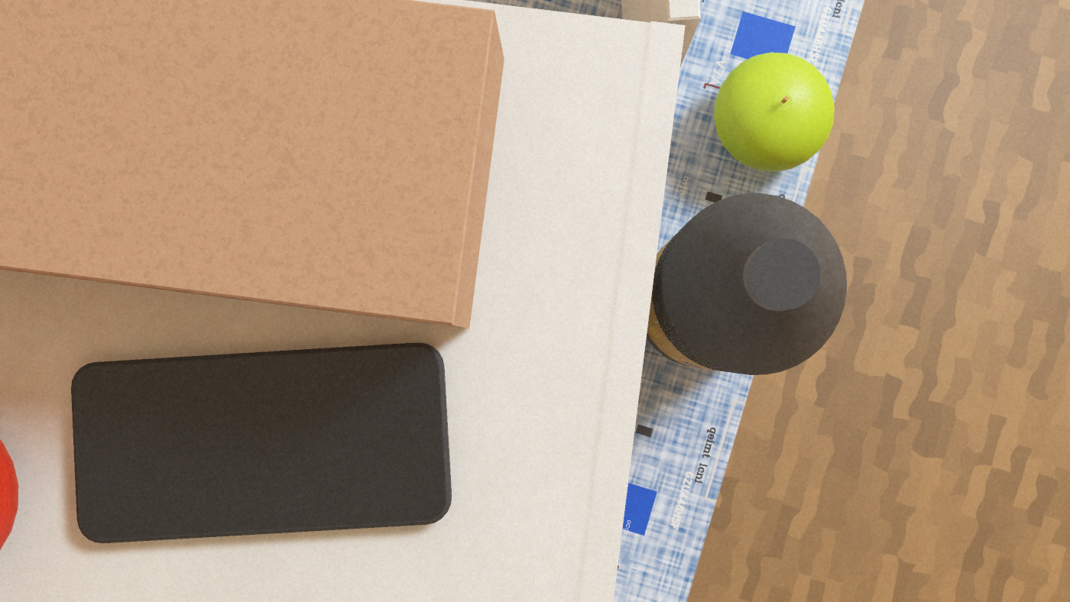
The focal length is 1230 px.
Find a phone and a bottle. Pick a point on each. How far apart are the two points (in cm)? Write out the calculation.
Phone: pixel (261, 443), depth ≈ 51.4 cm
Bottle: pixel (747, 287), depth ≈ 52.7 cm
Gap across the image ≈ 21.5 cm
Depth gap = 52.7 − 51.4 = 1.3 cm
Straight-line distance = √(gap across the image² + depth gap²) = √(21.5² + 1.3²) = 21.5 cm
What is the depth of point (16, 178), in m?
0.450
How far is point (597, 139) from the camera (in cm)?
52.4
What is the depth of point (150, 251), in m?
0.447
